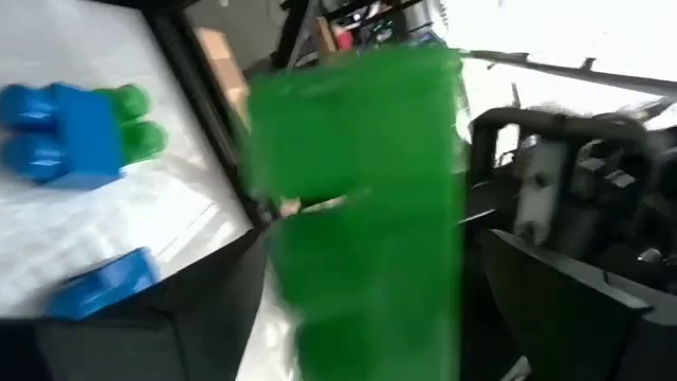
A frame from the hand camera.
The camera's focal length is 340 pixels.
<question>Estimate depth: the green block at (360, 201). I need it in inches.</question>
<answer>Depth: 3.3 in.</answer>
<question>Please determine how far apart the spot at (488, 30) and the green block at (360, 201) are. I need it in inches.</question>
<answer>Around 131.8 in.</answer>
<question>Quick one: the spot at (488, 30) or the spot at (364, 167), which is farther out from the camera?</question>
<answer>The spot at (488, 30) is more distant.</answer>
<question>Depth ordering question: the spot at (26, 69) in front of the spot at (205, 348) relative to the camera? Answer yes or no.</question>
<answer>no</answer>
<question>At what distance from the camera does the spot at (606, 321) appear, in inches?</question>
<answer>That's 2.4 in.</answer>
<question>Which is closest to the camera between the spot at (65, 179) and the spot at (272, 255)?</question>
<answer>Looks like the spot at (272, 255).</answer>
